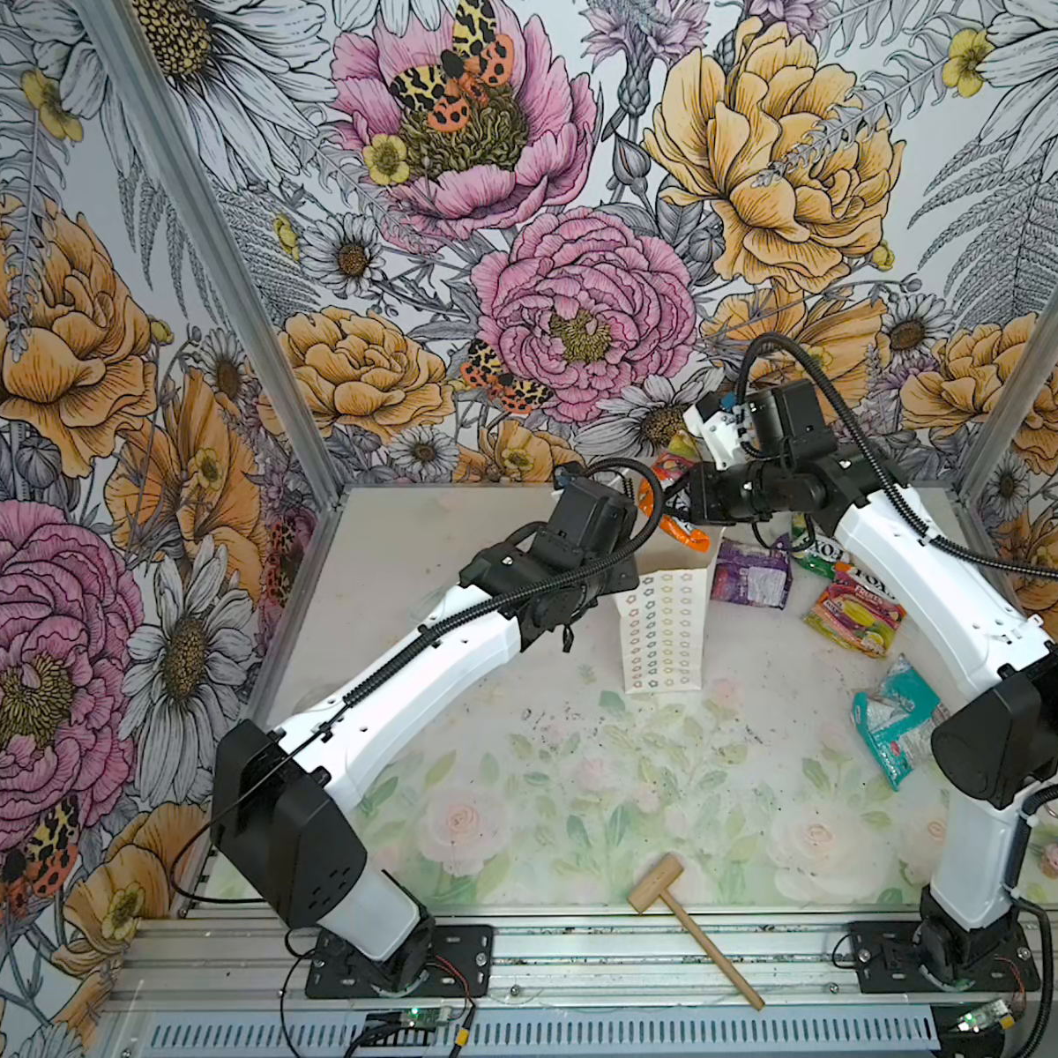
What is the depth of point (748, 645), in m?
1.03
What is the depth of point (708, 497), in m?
0.71
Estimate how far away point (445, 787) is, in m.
0.89
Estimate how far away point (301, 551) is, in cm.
119.2
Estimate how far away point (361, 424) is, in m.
1.17
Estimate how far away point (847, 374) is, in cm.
109.1
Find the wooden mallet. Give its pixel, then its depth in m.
(658, 881), 0.793 m
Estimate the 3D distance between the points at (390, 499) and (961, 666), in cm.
101.3
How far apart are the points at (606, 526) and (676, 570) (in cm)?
19.0
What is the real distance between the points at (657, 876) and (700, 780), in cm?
14.0
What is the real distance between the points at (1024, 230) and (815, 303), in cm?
28.7
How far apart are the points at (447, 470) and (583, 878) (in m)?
0.76
